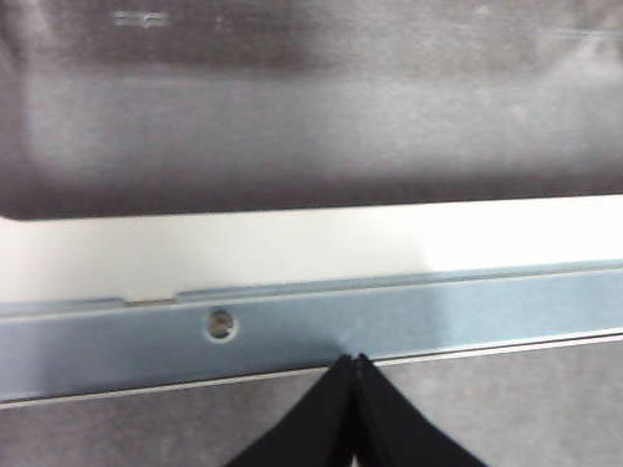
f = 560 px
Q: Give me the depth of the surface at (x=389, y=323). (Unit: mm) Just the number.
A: 140
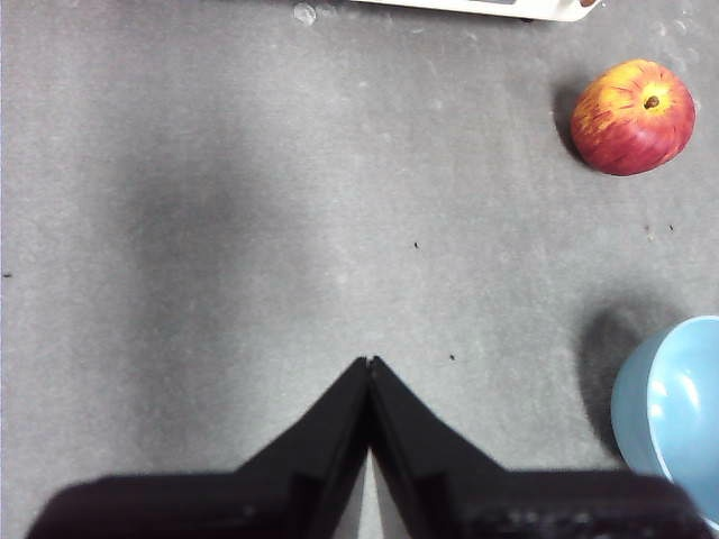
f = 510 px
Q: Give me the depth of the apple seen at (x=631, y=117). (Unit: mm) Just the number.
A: 334
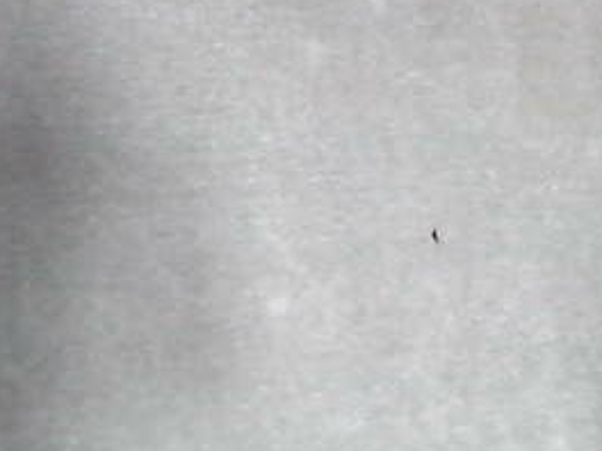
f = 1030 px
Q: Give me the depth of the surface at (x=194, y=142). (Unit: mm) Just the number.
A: 299
